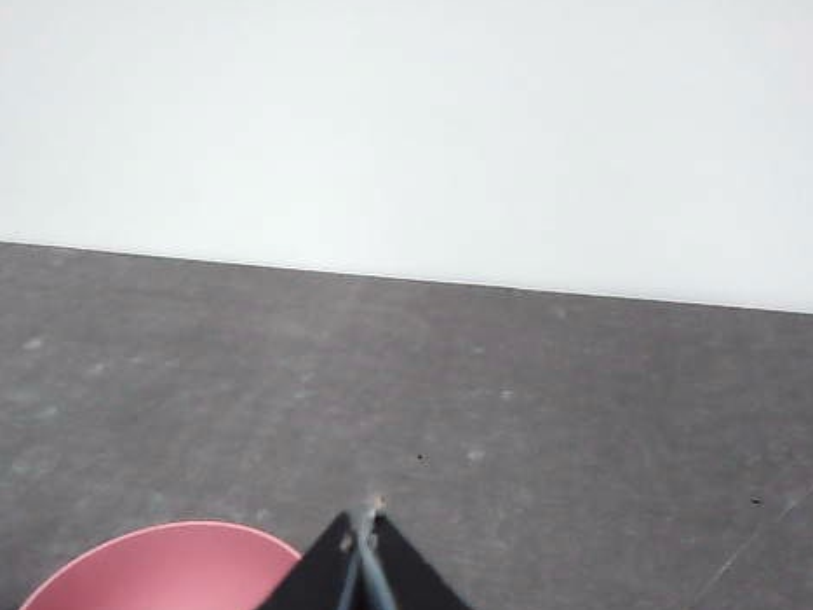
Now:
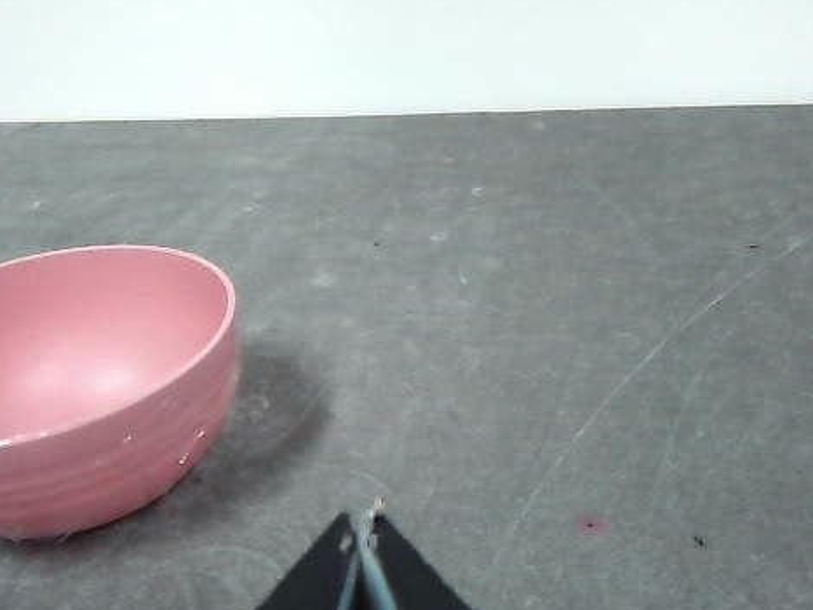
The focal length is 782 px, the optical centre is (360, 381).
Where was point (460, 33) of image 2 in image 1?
[493, 220]
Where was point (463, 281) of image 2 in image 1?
[501, 516]
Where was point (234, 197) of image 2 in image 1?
[284, 379]
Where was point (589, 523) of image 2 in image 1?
out of view
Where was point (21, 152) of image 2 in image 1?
[76, 292]
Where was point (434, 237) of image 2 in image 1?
[471, 455]
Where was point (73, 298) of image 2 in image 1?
[175, 562]
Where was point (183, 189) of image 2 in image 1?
[236, 362]
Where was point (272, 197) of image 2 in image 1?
[319, 383]
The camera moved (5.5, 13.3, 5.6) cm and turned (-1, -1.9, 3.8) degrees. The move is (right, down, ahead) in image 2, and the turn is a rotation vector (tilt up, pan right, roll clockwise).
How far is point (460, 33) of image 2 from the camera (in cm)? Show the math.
Match in image 1: (493, 220)
Lens distortion: small
Corrected for the turn = (493, 220) rotated by (1, 1.9, -3.8) degrees = (509, 195)
Parallax in y = 195 - 33 = 162 px
Pixels from centre = 195 - 381 = -186 px
Depth = (focal length × move down - pixels from centre × move ahead) / parallax = (782 × 13.3 - (-186) × 5.6) / 162 = (10400.6 - (-1041.6)) / 162 = 11442.2 / 162 = 70.6 cm
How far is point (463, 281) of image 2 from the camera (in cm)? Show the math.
Match in image 1: (501, 516)
Lens distortion: small
Corrected for the turn = (501, 516) rotated by (1, 1.9, -3.8) degrees = (536, 492)
Parallax in y = 492 - 281 = 211 px
Pixels from centre = 492 - 381 = 111 px
Depth = (focal length × move down - pixels from centre × move ahead) / parallax = (782 × 13.3 - 111 × 5.6) / 211 = (10400.6 - 621.6) / 211 = 9779 / 211 = 46.3 cm
